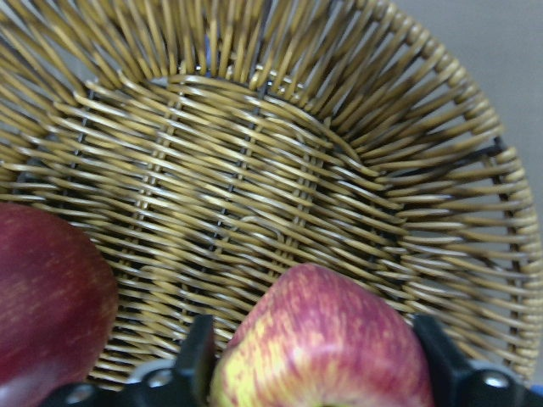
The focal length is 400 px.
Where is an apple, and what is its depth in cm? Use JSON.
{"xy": [319, 342], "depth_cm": 11.2}
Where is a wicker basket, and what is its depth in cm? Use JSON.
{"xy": [226, 143], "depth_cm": 17.3}
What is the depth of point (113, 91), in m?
0.166
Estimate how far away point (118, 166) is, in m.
0.172
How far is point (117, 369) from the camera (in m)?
0.185
